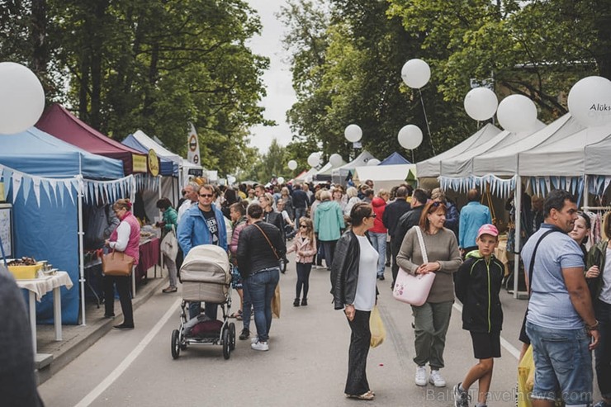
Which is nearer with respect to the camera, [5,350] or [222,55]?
[5,350]

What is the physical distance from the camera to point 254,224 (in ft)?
27.4

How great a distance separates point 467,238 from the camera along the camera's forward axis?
1152 cm

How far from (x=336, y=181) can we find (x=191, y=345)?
2608 centimetres

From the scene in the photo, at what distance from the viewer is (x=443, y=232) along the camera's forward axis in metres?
6.73

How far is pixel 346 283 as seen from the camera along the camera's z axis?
621cm

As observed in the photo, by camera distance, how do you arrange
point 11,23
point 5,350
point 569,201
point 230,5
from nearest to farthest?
1. point 5,350
2. point 569,201
3. point 11,23
4. point 230,5

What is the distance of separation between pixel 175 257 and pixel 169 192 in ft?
33.6

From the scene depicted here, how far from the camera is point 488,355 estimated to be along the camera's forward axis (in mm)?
5754

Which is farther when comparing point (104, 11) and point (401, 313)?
point (104, 11)

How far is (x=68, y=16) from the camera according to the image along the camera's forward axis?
23.6 metres

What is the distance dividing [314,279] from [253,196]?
4.05m

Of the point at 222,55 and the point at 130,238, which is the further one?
the point at 222,55

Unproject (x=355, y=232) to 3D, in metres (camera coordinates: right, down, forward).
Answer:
(0.47, 0.27, 6.34)

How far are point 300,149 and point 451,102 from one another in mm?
19331

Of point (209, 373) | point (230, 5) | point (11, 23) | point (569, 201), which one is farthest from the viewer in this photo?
point (230, 5)

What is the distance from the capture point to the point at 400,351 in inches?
330

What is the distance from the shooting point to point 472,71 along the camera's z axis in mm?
20609

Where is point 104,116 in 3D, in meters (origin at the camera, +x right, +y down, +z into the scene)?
(-7.36, -3.18, 24.41)

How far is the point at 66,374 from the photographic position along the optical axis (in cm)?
751

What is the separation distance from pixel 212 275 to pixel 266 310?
1045 millimetres

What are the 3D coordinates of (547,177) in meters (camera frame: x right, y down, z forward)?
(3.98, -0.44, 10.99)

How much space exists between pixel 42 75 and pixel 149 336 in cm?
876
